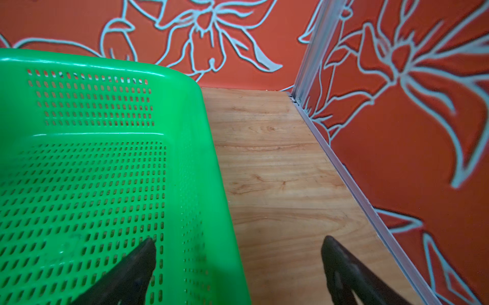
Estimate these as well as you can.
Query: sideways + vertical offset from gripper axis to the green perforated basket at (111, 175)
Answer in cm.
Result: left by 16.9, down by 4.1
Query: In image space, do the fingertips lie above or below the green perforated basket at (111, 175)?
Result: below
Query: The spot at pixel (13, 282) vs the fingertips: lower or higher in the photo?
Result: lower
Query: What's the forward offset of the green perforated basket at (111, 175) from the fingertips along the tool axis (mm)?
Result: 122
